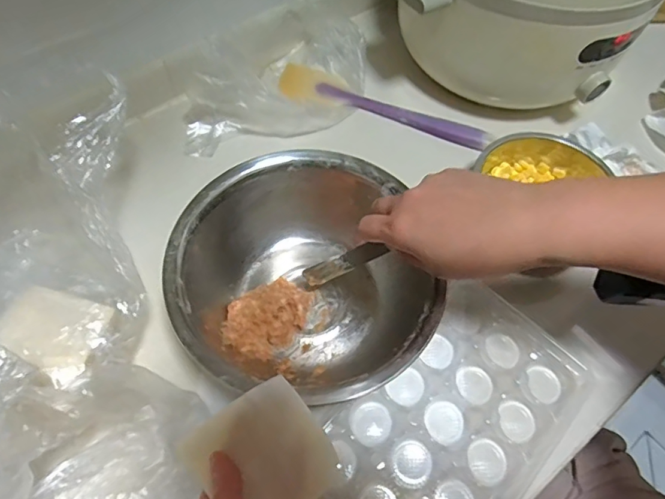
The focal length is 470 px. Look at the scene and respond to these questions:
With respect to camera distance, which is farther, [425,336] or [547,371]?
[547,371]

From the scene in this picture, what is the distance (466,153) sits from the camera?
1.772 ft

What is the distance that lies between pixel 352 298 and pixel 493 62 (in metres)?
0.293

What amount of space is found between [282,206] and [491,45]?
0.270 meters

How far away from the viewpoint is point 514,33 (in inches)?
17.97

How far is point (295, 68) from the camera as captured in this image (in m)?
0.583

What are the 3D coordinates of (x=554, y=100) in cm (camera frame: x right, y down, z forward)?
(25.0, -16.8, 53.0)

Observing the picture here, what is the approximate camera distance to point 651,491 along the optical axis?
479 millimetres

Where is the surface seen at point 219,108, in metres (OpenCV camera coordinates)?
(-0.122, -0.152, 0.507)

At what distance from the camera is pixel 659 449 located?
1110mm

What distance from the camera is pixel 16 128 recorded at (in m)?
0.362

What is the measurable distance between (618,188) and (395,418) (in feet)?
0.787

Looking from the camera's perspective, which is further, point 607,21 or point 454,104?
point 454,104

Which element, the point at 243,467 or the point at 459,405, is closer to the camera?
the point at 243,467

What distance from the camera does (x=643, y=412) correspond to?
1.144m

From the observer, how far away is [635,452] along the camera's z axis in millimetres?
1122

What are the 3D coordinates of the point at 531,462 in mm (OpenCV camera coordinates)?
(151, 162, 358)

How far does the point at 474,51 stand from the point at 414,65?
95 mm

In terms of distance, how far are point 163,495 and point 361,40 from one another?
0.503m

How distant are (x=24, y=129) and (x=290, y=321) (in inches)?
10.23

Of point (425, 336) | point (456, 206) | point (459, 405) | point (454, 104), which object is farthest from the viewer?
point (454, 104)

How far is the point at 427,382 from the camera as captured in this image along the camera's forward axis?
40.5 cm

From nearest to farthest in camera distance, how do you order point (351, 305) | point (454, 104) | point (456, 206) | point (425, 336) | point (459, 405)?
point (456, 206) < point (425, 336) < point (459, 405) < point (351, 305) < point (454, 104)
